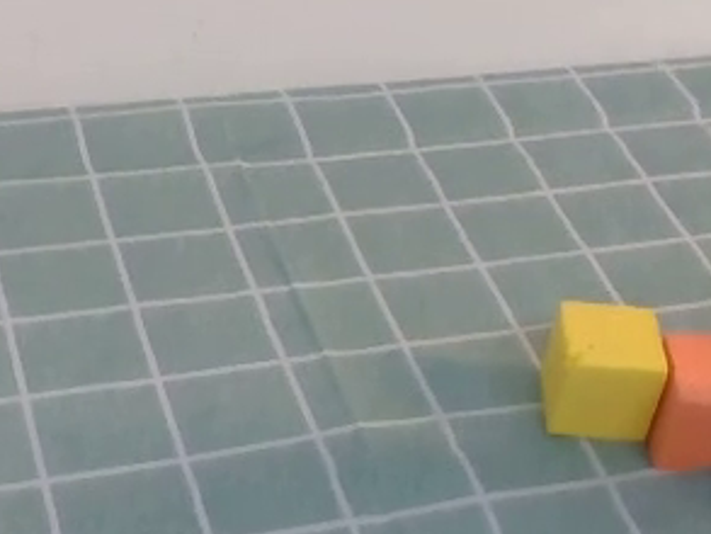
The extra depth of the spot at pixel (467, 127) over the spot at pixel (15, 350) is 150 mm.
Along the camera's viewing axis, the spot at pixel (100, 260) is 581 mm out.
Straight-line distance, the spot at pixel (15, 350) to the spot at pixel (362, 501): 141 mm.
